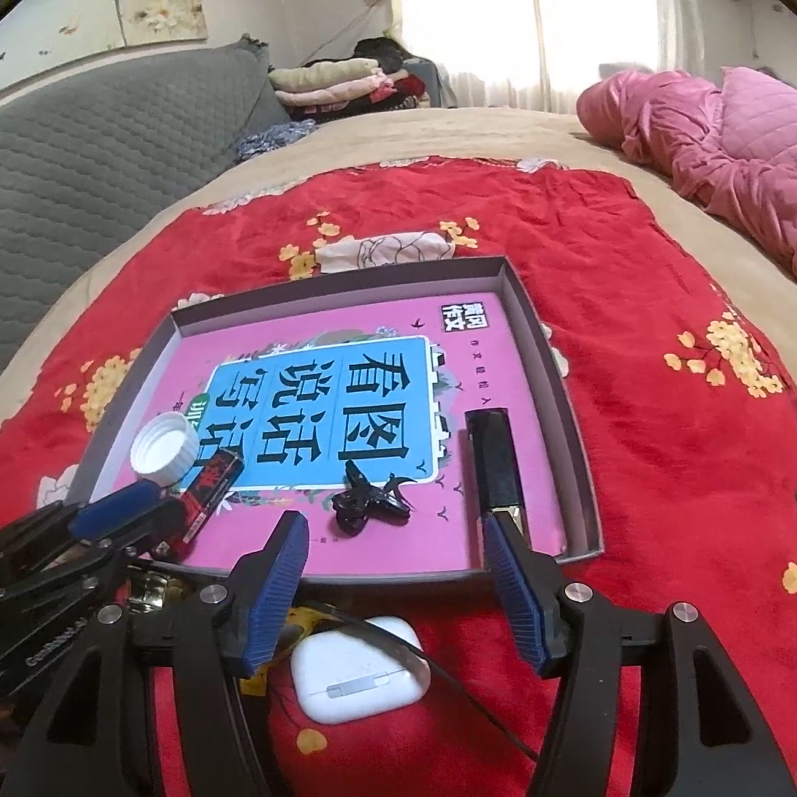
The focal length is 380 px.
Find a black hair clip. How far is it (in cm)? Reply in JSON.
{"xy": [369, 500], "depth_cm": 17.4}
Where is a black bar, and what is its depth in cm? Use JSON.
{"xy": [492, 465], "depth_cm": 16.4}
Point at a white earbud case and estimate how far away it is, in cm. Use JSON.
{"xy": [358, 668], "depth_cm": 13.1}
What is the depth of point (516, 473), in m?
0.160
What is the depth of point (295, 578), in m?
0.100
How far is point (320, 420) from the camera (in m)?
0.223
